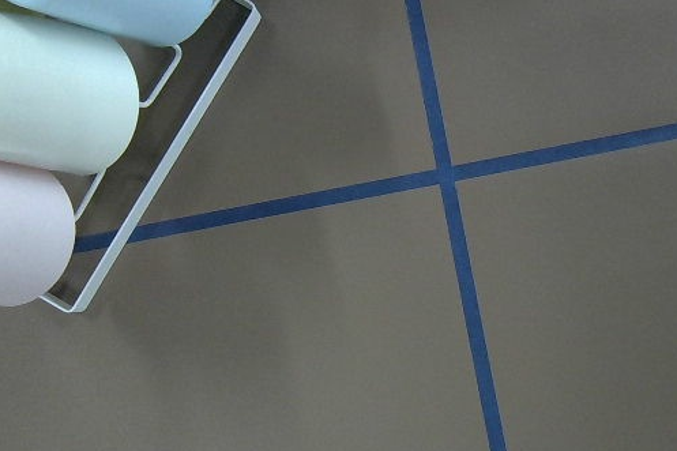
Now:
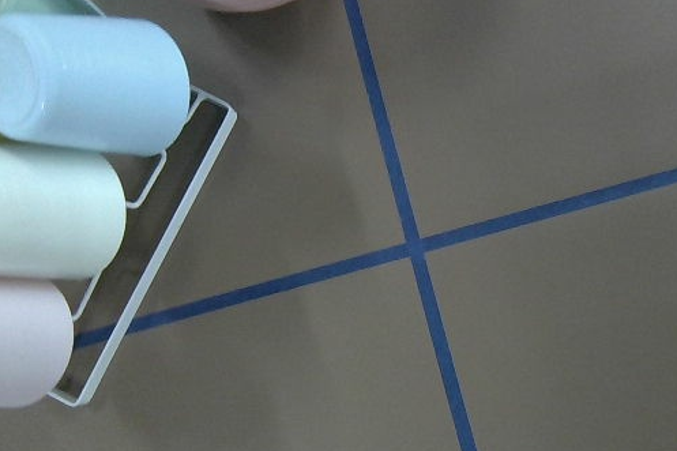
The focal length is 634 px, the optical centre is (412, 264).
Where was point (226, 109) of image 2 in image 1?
[250, 9]
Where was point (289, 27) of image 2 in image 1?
out of view
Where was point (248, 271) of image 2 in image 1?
[263, 187]
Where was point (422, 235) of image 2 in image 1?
[455, 162]
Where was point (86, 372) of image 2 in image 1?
[83, 279]
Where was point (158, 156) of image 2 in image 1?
[172, 50]
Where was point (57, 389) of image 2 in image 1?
[51, 294]
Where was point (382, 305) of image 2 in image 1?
[404, 234]
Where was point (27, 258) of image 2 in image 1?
[29, 142]
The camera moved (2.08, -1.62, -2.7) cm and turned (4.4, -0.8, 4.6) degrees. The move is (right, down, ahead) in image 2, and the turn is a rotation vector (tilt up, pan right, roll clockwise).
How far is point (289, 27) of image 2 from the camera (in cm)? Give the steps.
Same point in image 1: out of view, so can't triangulate
Estimated depth ≈ 45.7 cm
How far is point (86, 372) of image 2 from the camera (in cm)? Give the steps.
Same point in image 1: (83, 279)
Lens distortion: small
Corrected for the turn = (83, 279) rotated by (-4.4, 0.8, -4.6) degrees = (96, 354)
Shift in y = 354 − 372 = -18 px
Pixels from centre = 354 − 264 = 90 px
Depth = (focal length × move down − pixels from centre × move ahead) ÷ shift = (634 × (-1.62) − 90 × (-2.7)) ÷ (-18) = (-1027.08 − (-243)) ÷ (-18) = -784.08 ÷ (-18) = 43.6 cm
